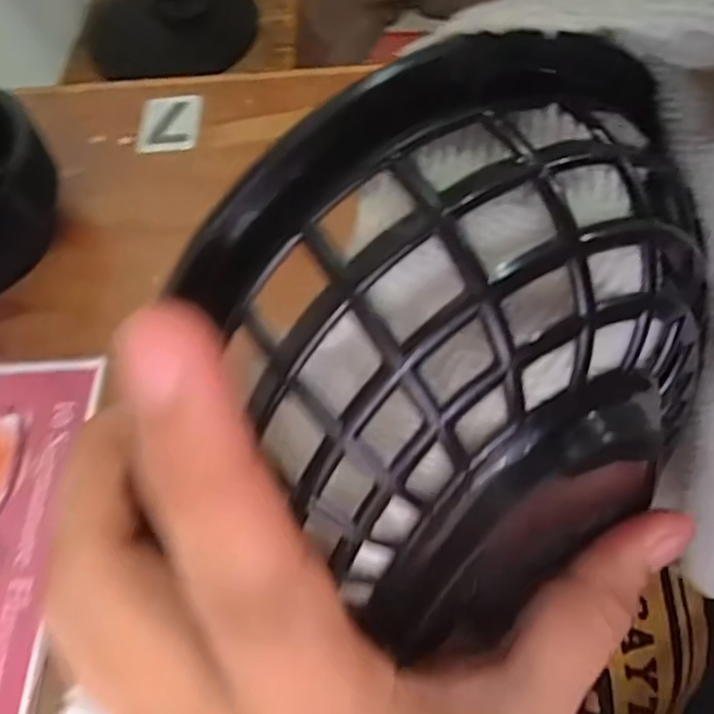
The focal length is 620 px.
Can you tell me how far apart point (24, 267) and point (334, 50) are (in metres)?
1.15

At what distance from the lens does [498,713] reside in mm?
121

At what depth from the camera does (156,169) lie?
47.0cm

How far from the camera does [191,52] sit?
36.41 inches

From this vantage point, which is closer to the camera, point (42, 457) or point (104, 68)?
point (42, 457)

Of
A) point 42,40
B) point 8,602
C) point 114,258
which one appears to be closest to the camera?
point 8,602

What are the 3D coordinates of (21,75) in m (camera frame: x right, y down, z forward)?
(-0.460, -0.385, 0.848)

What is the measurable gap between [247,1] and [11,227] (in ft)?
2.34

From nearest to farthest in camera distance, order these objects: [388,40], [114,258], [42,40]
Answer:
[114,258], [42,40], [388,40]

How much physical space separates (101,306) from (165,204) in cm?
9.8

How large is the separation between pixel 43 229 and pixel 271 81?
0.22 m

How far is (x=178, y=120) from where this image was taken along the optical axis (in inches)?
19.43

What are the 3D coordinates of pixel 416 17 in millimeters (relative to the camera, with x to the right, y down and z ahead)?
(154, -877, 1599)

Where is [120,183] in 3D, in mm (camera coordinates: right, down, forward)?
(-177, -130, 464)

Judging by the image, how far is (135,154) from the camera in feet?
1.57

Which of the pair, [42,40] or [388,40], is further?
[388,40]

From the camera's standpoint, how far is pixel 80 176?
0.46m

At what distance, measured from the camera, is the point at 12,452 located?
353mm

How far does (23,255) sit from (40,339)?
69 millimetres

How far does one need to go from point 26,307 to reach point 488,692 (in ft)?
1.28

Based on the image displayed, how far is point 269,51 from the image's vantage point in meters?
0.95

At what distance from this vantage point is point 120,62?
0.92 meters

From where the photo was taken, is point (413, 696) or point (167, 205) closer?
point (413, 696)
